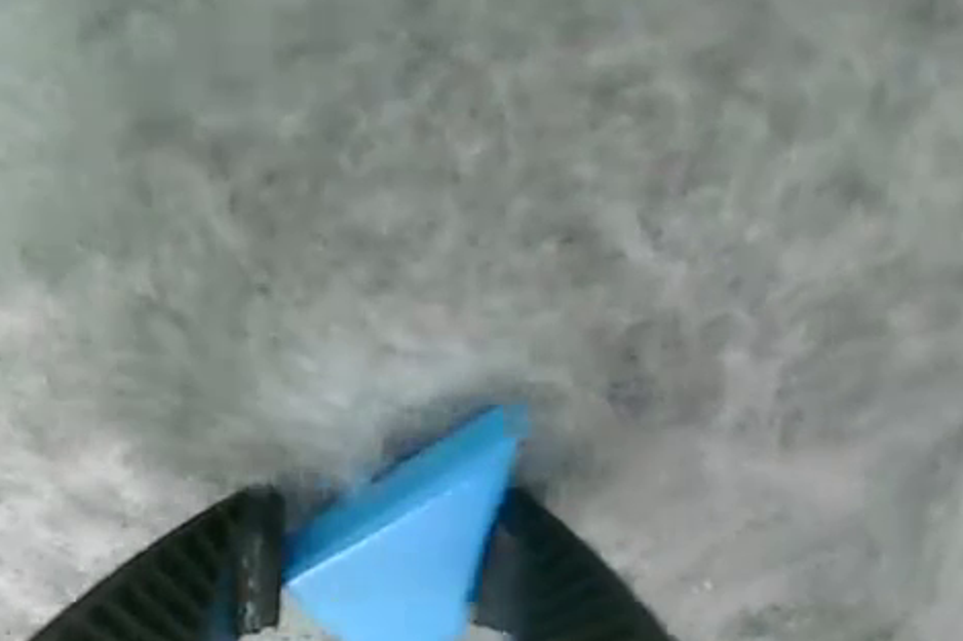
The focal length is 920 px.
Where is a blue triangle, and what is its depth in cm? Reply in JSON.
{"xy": [401, 568], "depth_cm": 11.0}
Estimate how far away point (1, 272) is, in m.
0.100
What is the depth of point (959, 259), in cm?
9.9
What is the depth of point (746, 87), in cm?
9.1
